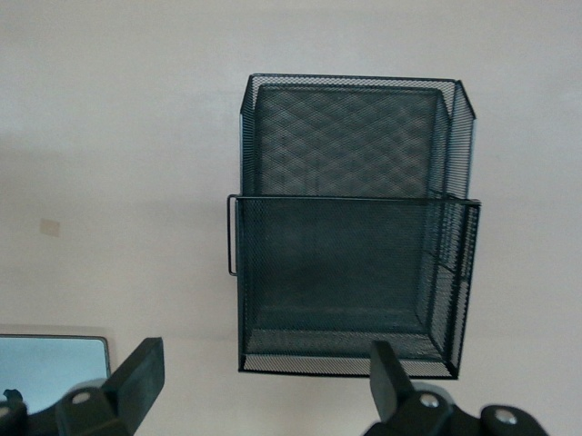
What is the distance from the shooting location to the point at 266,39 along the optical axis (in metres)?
0.47

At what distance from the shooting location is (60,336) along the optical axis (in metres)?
0.55

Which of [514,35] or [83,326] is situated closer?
[514,35]

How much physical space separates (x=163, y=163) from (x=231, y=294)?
0.718ft

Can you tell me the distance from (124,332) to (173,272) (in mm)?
134

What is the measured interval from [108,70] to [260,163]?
242mm

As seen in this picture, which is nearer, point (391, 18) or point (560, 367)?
point (391, 18)

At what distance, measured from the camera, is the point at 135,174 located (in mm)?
504

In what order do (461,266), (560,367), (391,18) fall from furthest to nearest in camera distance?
(560,367) → (391,18) → (461,266)

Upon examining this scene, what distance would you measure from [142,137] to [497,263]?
548mm

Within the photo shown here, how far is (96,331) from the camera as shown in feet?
1.82

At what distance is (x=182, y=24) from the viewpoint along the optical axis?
1.523 ft

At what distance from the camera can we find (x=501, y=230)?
509mm

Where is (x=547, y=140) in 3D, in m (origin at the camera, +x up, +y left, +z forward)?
(0.110, -0.353, 0.483)

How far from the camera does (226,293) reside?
0.54 m

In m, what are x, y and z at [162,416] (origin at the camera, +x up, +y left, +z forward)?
(-0.329, 0.218, 0.581)

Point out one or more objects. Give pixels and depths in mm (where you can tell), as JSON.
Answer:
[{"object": "laptop", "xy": [49, 363], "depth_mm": 561}, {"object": "mesh tray", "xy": [355, 272]}]

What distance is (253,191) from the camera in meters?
0.44
